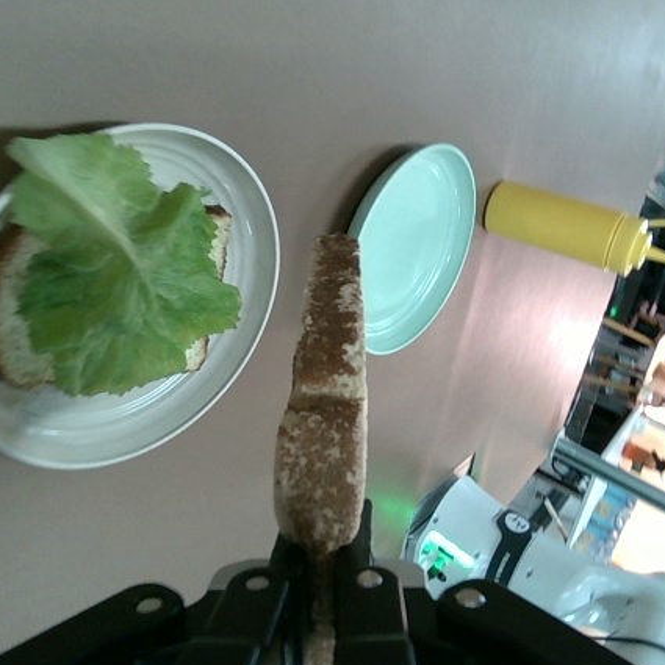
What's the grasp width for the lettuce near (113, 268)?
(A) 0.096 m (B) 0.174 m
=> A
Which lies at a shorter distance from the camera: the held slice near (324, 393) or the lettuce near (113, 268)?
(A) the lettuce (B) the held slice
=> B
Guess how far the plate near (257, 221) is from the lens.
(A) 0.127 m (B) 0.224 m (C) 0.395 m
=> C
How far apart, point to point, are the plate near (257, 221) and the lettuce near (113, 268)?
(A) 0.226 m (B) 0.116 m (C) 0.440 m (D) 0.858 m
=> B
